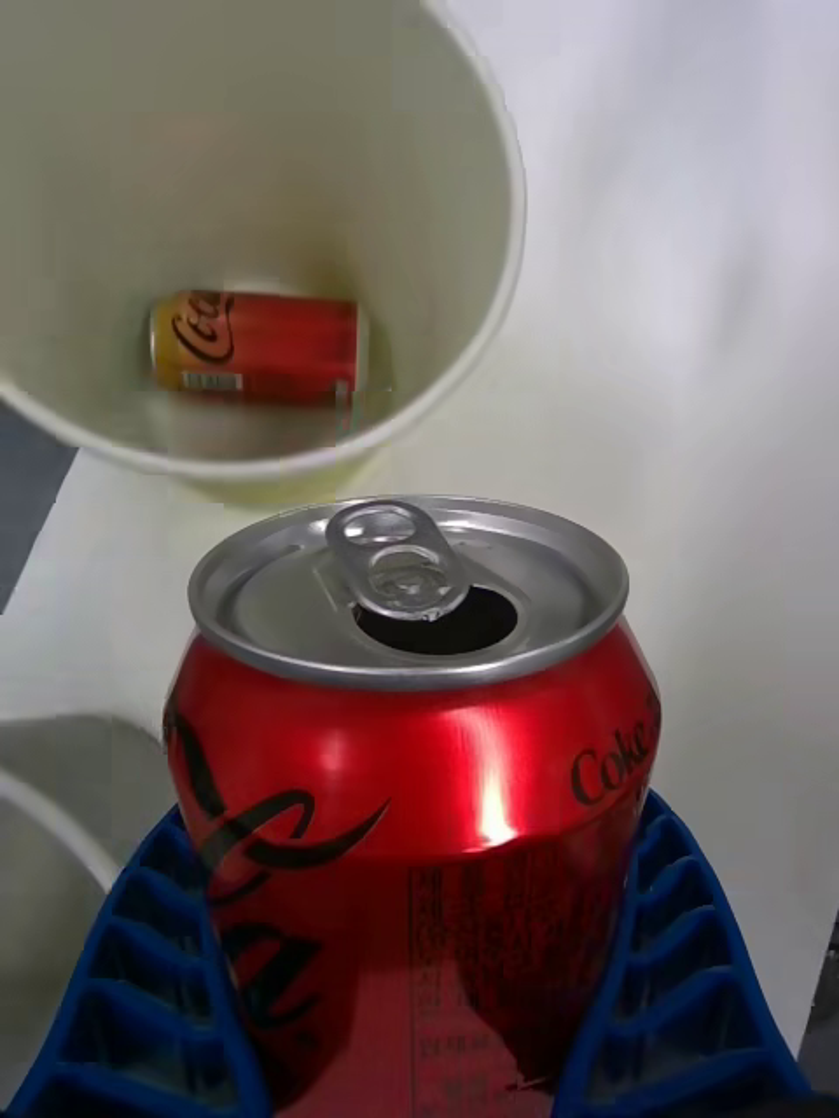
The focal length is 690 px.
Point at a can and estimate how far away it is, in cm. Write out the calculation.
Position in the image: (245, 346)
Edge pixels: (151, 339), (365, 356)
Apparent span = √((365 − 151)² + (356 − 339)²) = 215 px
True span ≈ 12.6 cm
Distance = focal length × true span ÷ apparent span = 690 × 12.6 ÷ 215 = 40.4 cm
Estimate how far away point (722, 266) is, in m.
0.529
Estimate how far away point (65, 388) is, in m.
0.321
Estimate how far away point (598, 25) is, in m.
0.535
